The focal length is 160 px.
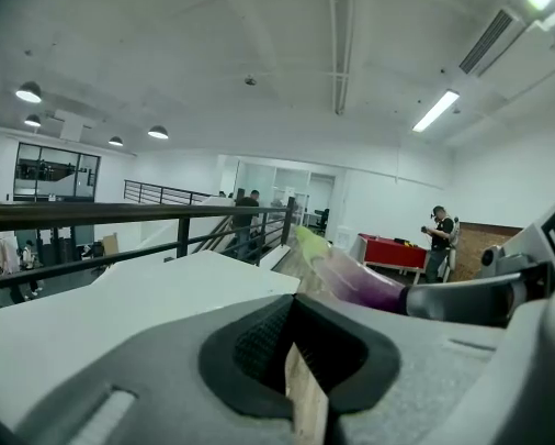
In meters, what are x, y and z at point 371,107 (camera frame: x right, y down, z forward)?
(1.929, -2.434, 2.699)

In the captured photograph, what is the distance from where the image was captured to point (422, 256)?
7.556ft

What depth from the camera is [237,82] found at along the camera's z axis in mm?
2866

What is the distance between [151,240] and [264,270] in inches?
83.33

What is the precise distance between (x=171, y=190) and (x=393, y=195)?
606.7 cm

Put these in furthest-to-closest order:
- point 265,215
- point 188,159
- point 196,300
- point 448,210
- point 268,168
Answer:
point 268,168
point 188,159
point 448,210
point 265,215
point 196,300

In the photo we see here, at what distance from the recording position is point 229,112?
12.620ft

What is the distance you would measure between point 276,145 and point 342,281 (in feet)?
13.13

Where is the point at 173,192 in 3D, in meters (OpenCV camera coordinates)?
(-3.251, -0.897, 4.748)

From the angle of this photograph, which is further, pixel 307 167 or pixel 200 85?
pixel 307 167

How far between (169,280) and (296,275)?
7.261 ft

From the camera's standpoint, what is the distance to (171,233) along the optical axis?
2.41m

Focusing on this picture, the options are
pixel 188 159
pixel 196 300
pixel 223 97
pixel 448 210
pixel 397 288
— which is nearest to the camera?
pixel 397 288

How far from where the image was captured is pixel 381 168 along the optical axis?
121.30 inches

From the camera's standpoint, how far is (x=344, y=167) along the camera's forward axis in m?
3.32

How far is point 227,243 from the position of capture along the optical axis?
401.1cm

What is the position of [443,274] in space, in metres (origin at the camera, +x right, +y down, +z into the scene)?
(3.517, 1.162, 2.476)

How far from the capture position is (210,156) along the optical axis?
169.28 inches

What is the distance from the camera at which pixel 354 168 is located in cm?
324.4

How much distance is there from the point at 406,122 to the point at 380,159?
3.705 feet

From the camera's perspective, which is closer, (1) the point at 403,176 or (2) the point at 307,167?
(1) the point at 403,176

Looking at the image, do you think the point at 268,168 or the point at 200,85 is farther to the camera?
the point at 268,168

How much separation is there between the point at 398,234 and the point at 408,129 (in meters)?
2.48
